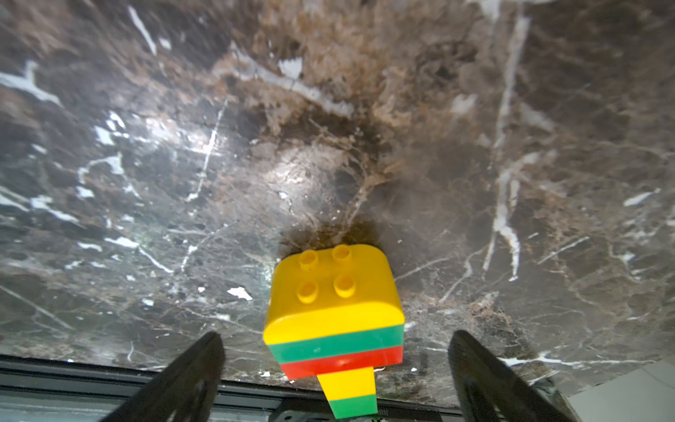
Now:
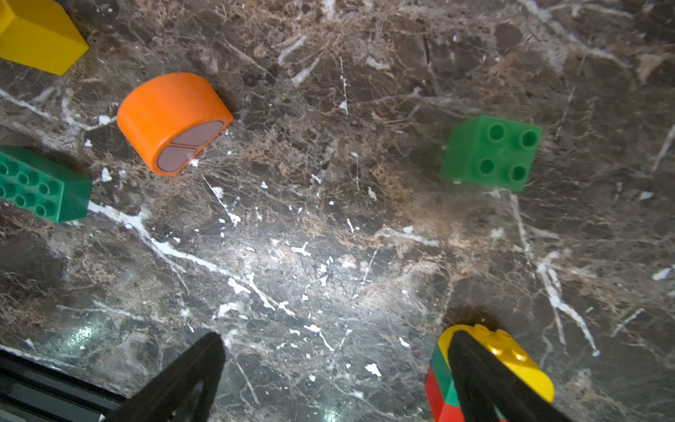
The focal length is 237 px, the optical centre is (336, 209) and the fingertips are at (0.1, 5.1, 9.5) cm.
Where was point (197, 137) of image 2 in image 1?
out of view
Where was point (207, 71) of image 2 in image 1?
out of view
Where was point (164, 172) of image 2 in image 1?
out of view
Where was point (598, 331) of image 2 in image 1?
[528, 258]
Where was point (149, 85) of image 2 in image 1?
out of view
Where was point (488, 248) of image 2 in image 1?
[439, 133]
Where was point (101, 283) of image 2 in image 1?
out of view
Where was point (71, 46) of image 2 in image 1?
out of view
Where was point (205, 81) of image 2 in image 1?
out of view
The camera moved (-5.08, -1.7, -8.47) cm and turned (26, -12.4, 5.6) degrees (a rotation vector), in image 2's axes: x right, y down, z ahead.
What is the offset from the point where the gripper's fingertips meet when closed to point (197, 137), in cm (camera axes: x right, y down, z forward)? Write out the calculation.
Same point in image 1: out of view, so can't triangulate
Estimated depth ≈ 15.7 cm
Right of the camera ≈ -9.3 cm
Down from the camera ≈ -4.5 cm
From the fingertips = (right, down, depth) - fingertips = (-9.3, -4.5, 15.7) - (0.1, 5.1, 9.5) = (-9.4, -9.6, 6.2) cm
If I closed now, would that point be between the fingertips? no
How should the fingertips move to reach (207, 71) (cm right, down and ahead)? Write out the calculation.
Same point in image 1: out of view, so can't triangulate
Estimated depth ≈ 16.6 cm
Right of the camera ≈ -9.1 cm
Down from the camera ≈ -9.1 cm
From the fingertips = (right, down, depth) - fingertips = (-9.1, -9.1, 16.6) - (0.1, 5.1, 9.5) = (-9.2, -14.2, 7.1) cm
If I closed now, would that point be between the fingertips? no
